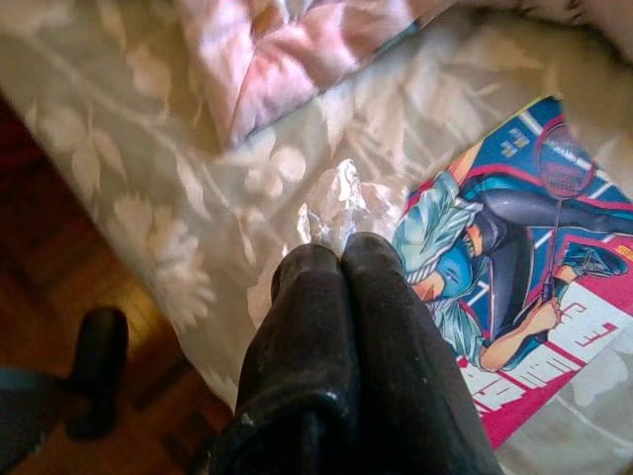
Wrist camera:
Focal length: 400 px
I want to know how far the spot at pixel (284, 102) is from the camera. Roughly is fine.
25 cm
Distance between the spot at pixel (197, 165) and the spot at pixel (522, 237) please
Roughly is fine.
21 cm
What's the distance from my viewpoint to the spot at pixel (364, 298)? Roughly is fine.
7 cm
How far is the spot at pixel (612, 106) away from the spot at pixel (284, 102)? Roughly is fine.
23 cm
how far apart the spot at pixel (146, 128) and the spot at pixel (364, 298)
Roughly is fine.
24 cm
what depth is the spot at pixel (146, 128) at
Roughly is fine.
26 cm
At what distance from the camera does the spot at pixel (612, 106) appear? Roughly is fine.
28 cm
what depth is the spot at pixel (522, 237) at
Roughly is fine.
25 cm
